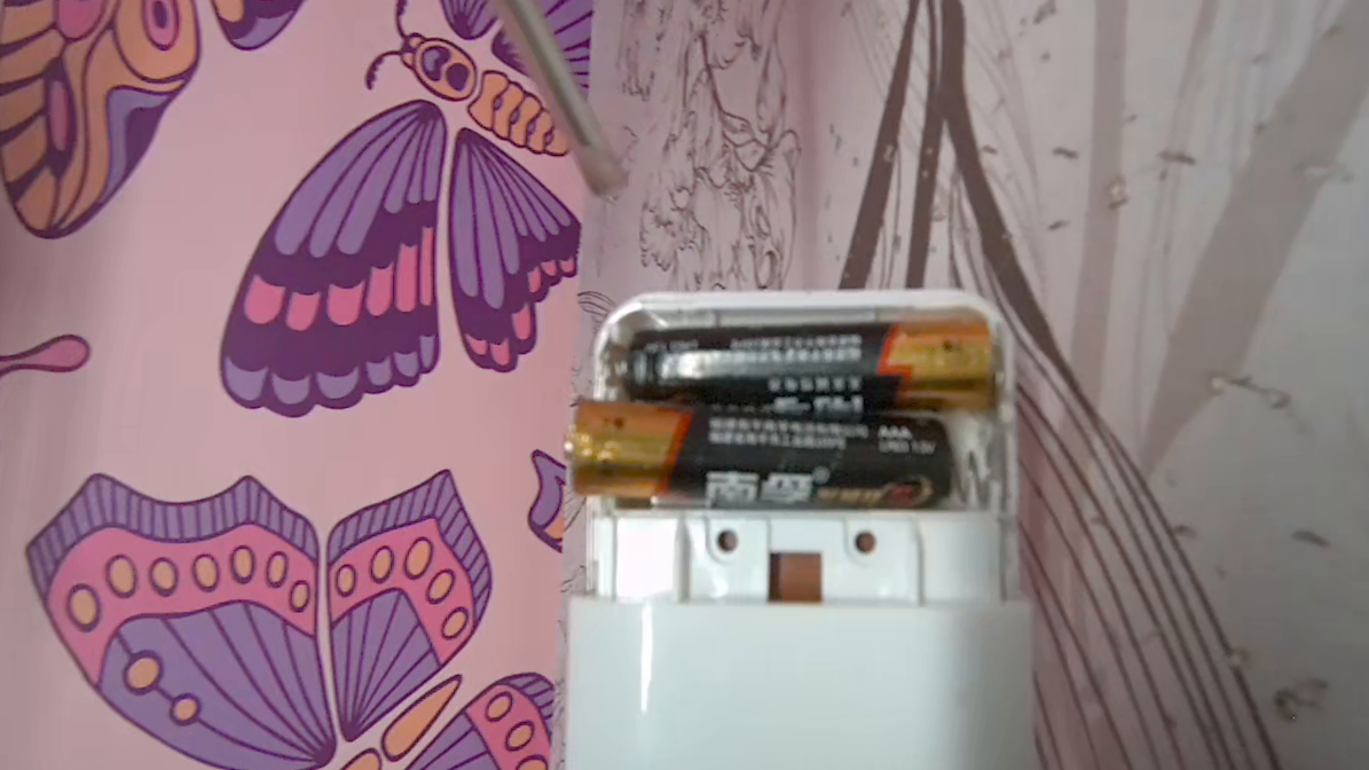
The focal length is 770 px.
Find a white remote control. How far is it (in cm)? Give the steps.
Position in the image: (792, 739)
Edge pixels: (566, 696), (1033, 696)
Span in the image = 1033 - 566 = 467 px
True span ≈ 5.3 cm
Depth = focal length · true span / span in the image = 770 · 5.3 / 467 = 8.7 cm
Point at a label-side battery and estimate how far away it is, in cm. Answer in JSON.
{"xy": [763, 464], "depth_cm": 8.9}
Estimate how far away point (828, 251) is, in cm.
18.2
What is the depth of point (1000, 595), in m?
0.086
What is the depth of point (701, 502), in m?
0.091
